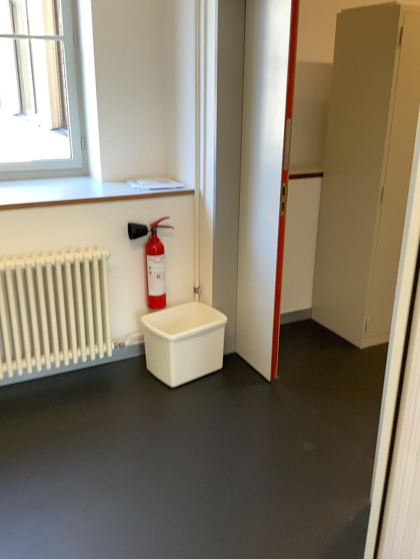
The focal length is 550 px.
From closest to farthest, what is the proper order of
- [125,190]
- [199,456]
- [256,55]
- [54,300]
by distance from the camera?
[199,456], [256,55], [54,300], [125,190]

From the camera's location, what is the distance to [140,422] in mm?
2586

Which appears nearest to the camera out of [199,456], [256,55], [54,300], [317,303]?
[199,456]

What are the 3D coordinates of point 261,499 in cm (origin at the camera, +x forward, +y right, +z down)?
(211, 20, 85)

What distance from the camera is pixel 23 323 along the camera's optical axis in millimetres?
2724

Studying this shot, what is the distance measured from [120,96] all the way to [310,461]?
88.1 inches

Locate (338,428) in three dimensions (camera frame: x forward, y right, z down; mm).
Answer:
(2547, 598, 696)

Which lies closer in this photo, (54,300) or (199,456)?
(199,456)

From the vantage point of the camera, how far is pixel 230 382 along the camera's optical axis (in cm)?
295

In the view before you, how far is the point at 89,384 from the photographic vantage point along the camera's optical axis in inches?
115

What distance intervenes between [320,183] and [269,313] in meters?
1.04

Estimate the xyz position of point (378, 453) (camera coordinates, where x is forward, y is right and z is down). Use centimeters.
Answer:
(136, 42, 43)

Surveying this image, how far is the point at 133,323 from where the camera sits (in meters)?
3.03

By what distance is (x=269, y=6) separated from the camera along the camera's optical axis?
2.48 m

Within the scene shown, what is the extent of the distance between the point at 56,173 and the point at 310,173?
1.63m

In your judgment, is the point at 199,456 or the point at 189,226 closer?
the point at 199,456

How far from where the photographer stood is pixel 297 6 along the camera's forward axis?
3.29 metres

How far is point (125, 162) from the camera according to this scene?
10.9 feet

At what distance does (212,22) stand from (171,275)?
136 cm

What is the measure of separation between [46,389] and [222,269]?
113cm

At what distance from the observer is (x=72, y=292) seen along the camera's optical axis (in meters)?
2.79

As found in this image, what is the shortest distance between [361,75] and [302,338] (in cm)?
161
